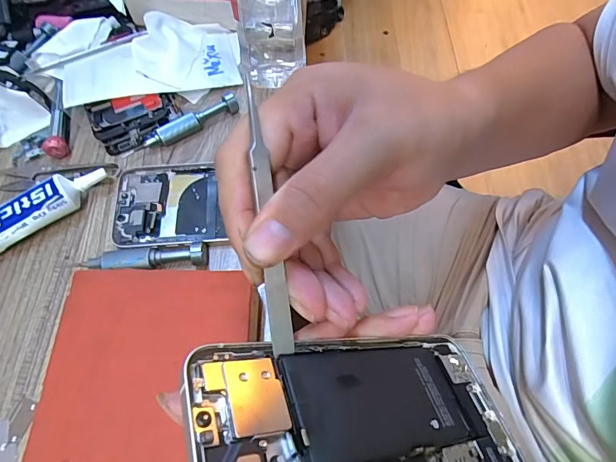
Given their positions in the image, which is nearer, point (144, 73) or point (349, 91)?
point (349, 91)

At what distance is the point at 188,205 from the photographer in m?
0.329

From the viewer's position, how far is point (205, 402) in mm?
143

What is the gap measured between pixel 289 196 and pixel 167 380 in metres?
0.145

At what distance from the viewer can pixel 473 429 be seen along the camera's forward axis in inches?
7.29

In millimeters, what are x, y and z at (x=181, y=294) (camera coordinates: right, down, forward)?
(-79, 39, 259)

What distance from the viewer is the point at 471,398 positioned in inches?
7.89

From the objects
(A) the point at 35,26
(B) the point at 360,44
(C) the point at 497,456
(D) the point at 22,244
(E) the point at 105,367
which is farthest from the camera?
(B) the point at 360,44

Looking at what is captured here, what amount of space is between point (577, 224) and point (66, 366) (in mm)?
382

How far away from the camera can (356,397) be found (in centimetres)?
16.8

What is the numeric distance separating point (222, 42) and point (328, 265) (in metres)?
0.310

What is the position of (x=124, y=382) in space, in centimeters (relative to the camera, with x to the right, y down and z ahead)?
(-10.4, 8.6, 23.6)

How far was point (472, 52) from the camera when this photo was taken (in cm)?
153.8

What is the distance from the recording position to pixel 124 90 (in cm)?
36.2

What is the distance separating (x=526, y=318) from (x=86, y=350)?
1.040ft

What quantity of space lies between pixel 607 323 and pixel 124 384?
314 mm

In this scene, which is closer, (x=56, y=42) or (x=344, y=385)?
(x=344, y=385)

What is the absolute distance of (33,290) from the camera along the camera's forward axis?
301 mm

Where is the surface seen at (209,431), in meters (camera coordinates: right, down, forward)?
(-0.032, 0.065, 0.134)

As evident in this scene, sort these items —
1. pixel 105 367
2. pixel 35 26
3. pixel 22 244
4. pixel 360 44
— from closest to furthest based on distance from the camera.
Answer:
pixel 105 367 < pixel 22 244 < pixel 35 26 < pixel 360 44

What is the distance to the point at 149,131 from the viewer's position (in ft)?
1.182

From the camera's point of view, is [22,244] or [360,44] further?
[360,44]

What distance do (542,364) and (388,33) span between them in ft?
4.687
